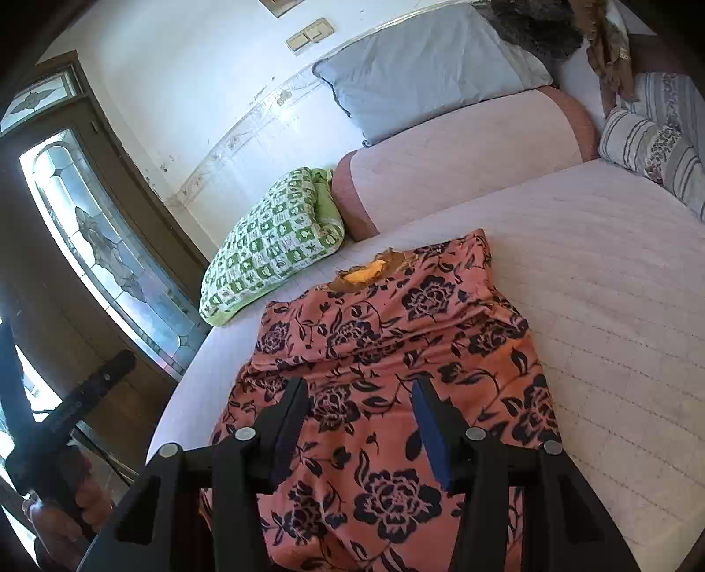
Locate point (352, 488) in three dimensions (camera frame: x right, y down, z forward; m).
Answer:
(-0.006, 0.165, 0.210)

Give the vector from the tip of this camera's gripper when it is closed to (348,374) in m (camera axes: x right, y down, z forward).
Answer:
(-0.014, 0.045, 0.207)

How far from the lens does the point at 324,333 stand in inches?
16.08

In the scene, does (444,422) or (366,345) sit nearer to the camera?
(444,422)

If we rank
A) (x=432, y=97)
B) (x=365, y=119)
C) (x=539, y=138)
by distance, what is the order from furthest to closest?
(x=365, y=119) > (x=432, y=97) > (x=539, y=138)

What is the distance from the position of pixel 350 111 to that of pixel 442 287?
2.049 ft

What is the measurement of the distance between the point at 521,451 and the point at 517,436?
0.452 ft

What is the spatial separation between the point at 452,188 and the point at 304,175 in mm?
472

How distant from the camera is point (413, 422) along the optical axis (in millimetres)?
236

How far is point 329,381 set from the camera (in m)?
0.34

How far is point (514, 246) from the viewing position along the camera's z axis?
1.193ft

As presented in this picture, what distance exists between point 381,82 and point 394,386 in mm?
744

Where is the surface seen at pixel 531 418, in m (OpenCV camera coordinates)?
(0.137, 0.086, 0.170)

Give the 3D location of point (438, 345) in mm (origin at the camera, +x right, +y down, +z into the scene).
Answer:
(87, 40, 289)

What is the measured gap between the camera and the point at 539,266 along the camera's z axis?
0.30 meters

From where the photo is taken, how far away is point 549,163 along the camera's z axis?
0.42 m

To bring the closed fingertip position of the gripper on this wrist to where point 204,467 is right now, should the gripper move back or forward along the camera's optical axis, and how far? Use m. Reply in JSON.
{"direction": "back", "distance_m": 0.067}

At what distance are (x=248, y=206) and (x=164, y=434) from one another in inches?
37.11

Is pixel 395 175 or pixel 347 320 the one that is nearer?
pixel 347 320

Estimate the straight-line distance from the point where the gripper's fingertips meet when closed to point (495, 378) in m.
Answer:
0.15

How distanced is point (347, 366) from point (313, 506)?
0.18 metres

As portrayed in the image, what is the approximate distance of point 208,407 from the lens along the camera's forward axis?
0.50 meters

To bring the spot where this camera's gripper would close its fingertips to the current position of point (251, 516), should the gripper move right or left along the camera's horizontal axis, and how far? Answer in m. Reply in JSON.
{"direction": "left", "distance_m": 0.026}

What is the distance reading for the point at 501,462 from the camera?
2.37 inches

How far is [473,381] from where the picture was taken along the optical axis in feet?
0.72

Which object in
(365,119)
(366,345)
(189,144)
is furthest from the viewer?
(189,144)

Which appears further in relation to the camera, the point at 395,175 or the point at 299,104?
the point at 299,104
